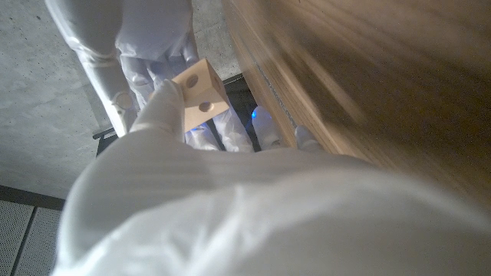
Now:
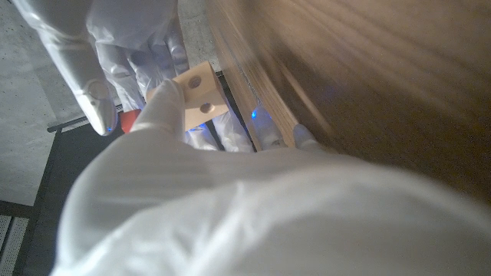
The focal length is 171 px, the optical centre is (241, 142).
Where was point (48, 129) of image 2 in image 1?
[93, 137]
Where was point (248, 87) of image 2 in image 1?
[269, 88]
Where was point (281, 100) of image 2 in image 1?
[301, 98]
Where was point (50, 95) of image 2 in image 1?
[94, 107]
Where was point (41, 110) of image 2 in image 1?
[88, 120]
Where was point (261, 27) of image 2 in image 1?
[280, 31]
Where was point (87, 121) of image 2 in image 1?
hidden
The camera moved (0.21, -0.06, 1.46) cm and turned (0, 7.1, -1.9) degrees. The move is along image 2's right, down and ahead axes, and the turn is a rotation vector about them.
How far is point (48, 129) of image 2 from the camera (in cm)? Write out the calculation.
Match in image 1: (93, 137)
Lens distortion: small
With the camera's turn undone = (93, 137) rotated by (0, -7.1, 1.9) degrees = (52, 130)
Shift in x = 52 - 48 = 4 px, too small to triangulate
Depth ~ 82.0 cm
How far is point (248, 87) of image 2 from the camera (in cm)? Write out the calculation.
Match in image 1: (269, 88)
Lens distortion: small
With the camera's turn undone = (269, 88) rotated by (0, -7.1, 1.9) degrees = (249, 89)
Shift in y = 89 - 87 = 2 px, too small to triangulate
Depth ~ 38.8 cm
